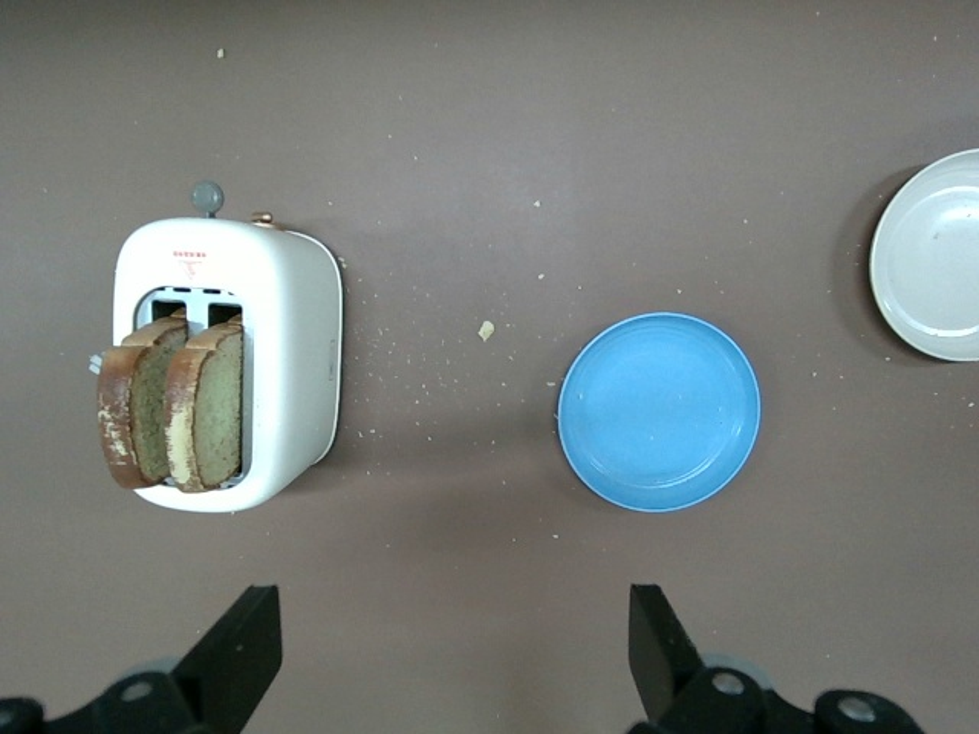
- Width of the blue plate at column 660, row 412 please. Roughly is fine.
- Around 20 centimeters across.
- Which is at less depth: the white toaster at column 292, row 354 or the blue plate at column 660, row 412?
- The white toaster.
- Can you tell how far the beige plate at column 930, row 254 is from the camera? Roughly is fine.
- Somewhere near 56 centimeters.
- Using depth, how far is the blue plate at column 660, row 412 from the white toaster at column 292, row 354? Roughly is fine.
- I get 35 centimeters.
